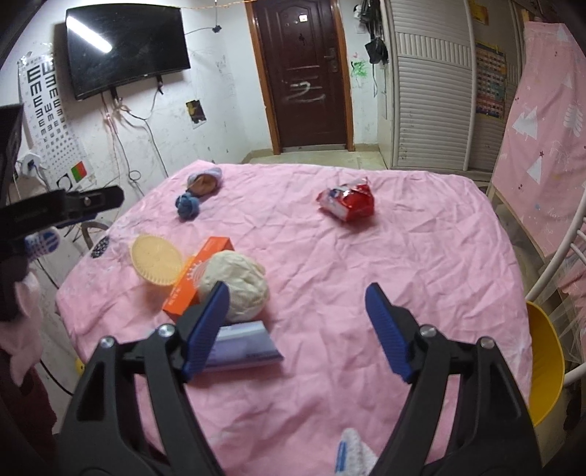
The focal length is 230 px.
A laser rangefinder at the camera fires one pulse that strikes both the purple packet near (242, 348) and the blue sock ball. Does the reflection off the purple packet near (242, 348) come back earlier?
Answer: yes
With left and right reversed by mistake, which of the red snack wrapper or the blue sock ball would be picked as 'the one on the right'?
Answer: the blue sock ball
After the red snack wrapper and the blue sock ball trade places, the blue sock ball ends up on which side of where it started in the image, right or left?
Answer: right
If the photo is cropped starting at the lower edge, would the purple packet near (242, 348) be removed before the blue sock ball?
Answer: yes
